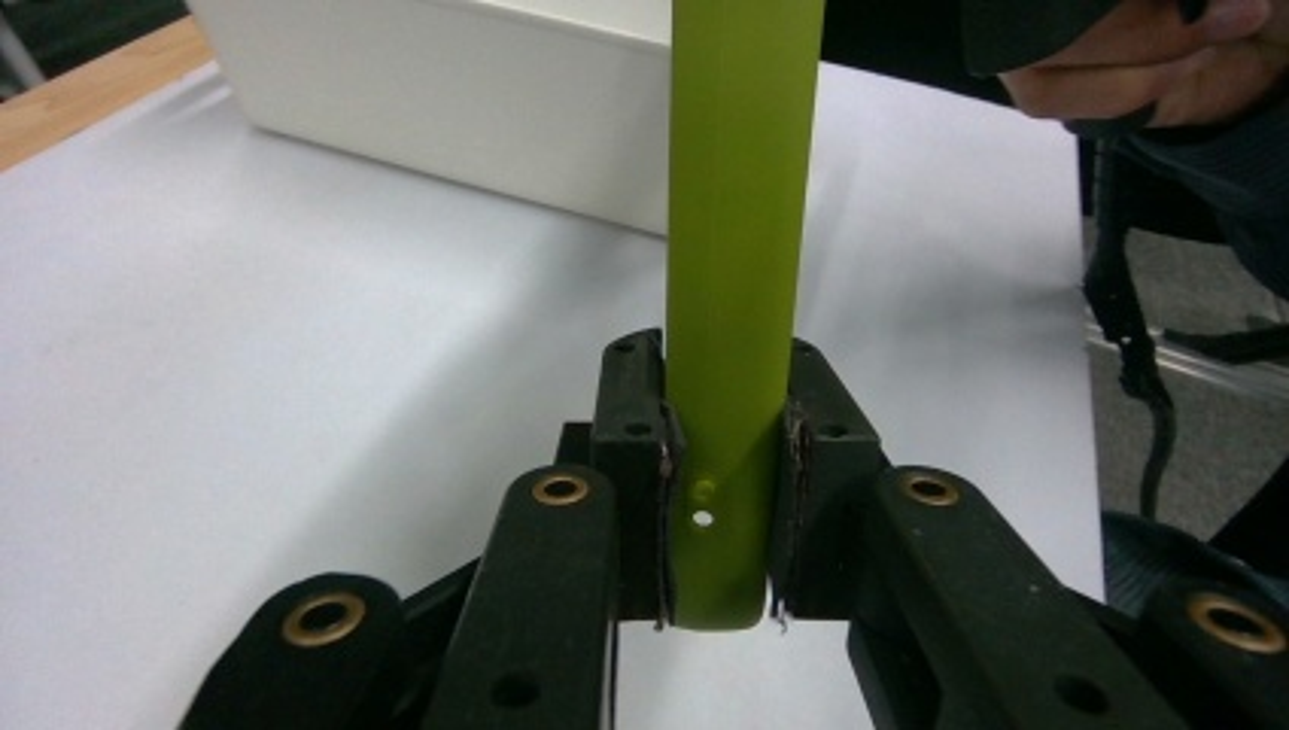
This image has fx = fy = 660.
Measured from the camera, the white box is 270 mm away.
